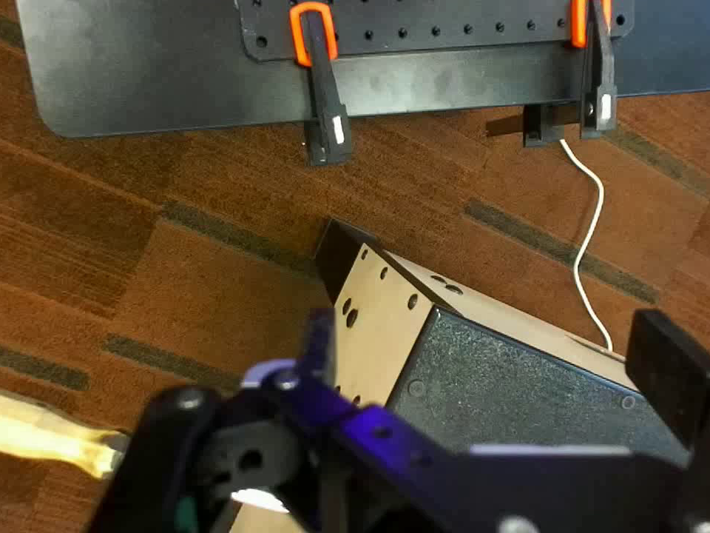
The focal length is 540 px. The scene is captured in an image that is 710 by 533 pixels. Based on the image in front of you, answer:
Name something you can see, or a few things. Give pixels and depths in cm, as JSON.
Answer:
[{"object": "black robot stand", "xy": [160, 82], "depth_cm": 38.7}]

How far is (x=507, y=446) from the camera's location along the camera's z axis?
1.381 feet

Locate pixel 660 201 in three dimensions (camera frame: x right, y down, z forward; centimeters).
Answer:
(79.1, -16.8, 137.4)

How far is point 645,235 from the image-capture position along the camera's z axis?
1.39 metres

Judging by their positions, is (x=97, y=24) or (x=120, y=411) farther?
(x=120, y=411)

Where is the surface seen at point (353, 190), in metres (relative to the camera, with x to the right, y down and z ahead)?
(-0.003, -0.173, 1.238)

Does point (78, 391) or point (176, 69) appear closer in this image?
point (176, 69)

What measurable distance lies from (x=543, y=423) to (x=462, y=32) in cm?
31.7

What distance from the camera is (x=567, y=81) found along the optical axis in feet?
1.51

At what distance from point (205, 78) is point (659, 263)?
1374 mm

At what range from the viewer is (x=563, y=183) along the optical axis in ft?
4.34

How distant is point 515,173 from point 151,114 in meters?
1.06

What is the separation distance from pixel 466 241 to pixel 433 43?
2.987ft

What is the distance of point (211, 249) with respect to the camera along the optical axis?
1.21 metres

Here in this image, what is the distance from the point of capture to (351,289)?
643 millimetres

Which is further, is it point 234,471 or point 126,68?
point 126,68

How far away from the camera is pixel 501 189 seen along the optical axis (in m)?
1.30

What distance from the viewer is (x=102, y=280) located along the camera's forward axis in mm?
1179
